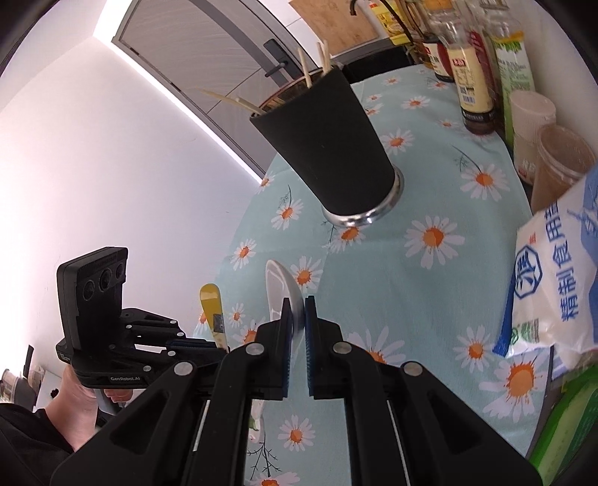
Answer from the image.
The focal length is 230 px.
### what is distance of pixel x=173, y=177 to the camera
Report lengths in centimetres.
133.0 centimetres

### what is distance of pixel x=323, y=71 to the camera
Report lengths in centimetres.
19.7 centimetres

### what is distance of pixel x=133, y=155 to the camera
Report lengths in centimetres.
109.7 centimetres

